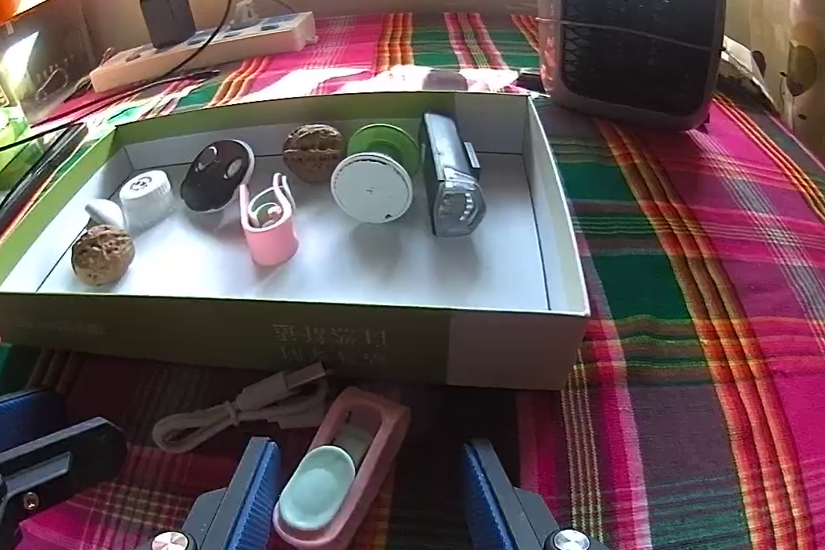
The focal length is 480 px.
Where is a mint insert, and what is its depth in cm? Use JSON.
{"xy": [342, 479], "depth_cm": 12.2}
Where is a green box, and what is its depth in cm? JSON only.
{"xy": [290, 337], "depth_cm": 13.9}
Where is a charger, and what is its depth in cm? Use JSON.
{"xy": [166, 16], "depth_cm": 39.0}
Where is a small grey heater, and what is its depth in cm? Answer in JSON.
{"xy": [630, 24], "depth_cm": 19.9}
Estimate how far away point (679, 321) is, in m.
0.153
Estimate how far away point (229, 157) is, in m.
0.215
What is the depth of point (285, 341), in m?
0.140
